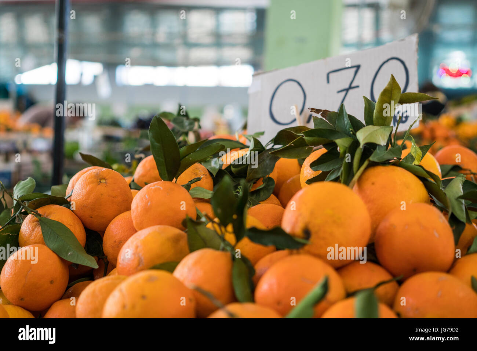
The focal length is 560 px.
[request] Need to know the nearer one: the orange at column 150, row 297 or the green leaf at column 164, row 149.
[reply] orange
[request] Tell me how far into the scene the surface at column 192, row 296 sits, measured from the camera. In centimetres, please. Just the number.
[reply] 48.4
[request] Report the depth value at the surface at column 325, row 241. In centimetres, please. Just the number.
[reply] 49.3
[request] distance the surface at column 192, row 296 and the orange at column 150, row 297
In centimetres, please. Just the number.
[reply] 3.9
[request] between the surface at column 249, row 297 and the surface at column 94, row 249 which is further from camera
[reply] surface at column 94, row 249
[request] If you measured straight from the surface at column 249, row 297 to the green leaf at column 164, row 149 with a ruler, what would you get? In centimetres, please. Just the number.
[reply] 21.2
